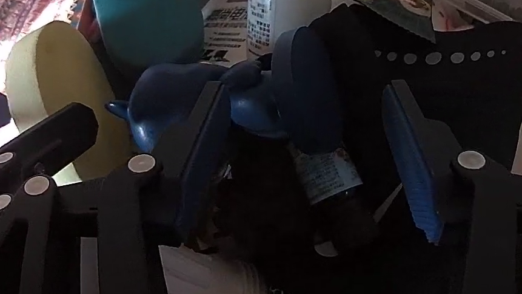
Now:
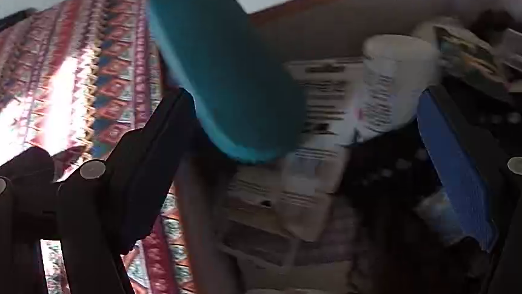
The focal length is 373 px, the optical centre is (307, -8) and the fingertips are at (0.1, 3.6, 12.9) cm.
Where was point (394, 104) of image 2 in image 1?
[271, 21]
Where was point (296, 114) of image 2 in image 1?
[194, 39]
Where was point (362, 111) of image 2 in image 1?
[247, 32]
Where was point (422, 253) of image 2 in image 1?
[281, 206]
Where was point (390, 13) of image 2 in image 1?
out of view
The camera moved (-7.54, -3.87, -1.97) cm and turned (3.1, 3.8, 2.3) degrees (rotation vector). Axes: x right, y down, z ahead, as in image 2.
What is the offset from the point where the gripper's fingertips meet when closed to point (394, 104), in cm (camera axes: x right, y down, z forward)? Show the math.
In image 1: (271, 21)
Lens distortion: small
Without the rotation = (271, 21) rotated by (-3.1, -3.8, -2.3) degrees = (247, 44)
Parallax in x = 247 - 394 = -147 px
Pixels from centre = 247 - 307 = -60 px
Depth = (focal length × move right - pixels from centre × move ahead) / parallax = (373 × (-7.54) - (-60) × (-1.97)) / (-147) = (-2812.42 - 118.2) / (-147) = -2930.62 / (-147) = 19.9 cm
Right of the camera ≈ 4.9 cm
Down from the camera ≈ 6.2 cm
From the fingertips = (right, down, depth) - fingertips = (4.9, 6.2, 19.9) - (0.1, 3.6, 12.9) = (4.8, 2.6, 7.0) cm
Between the fingers? no
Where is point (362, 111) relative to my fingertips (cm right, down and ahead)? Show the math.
In image 1: (247, 32)
Lens distortion: small
Without the rotation = (247, 32) rotated by (-3.1, -3.8, -2.3) degrees = (223, 56)
Parallax in x = 223 - 362 = -139 px
Pixels from centre = 223 - 307 = -84 px
Depth = (focal length × move right - pixels from centre × move ahead) / parallax = (373 × (-7.54) - (-84) × (-1.97)) / (-139) = (-2812.42 - 165.48) / (-139) = -2977.9 / (-139) = 21.4 cm
Right of the camera ≈ 3.3 cm
Down from the camera ≈ 7.1 cm
From the fingertips = (right, down, depth) - fingertips = (3.3, 7.1, 21.4) - (0.1, 3.6, 12.9) = (3.2, 3.5, 8.5) cm
Between the fingers? no
